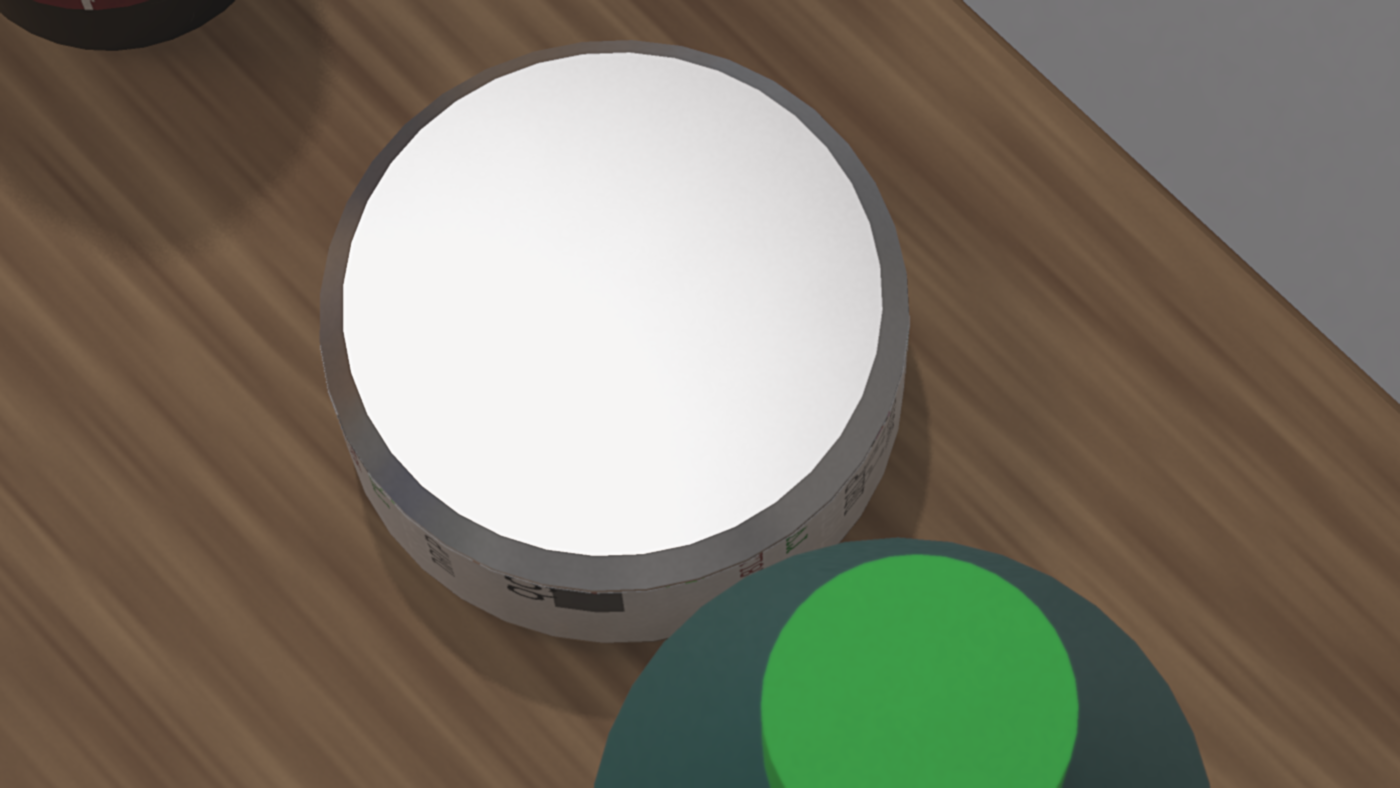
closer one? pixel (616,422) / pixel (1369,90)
pixel (616,422)
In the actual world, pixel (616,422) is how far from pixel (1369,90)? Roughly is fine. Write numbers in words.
ninety-seven centimetres
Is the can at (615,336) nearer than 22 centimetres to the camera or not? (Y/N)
N
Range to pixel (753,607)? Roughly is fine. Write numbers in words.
thirty-nine centimetres
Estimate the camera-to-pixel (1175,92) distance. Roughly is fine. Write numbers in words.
one hundred forty-four centimetres
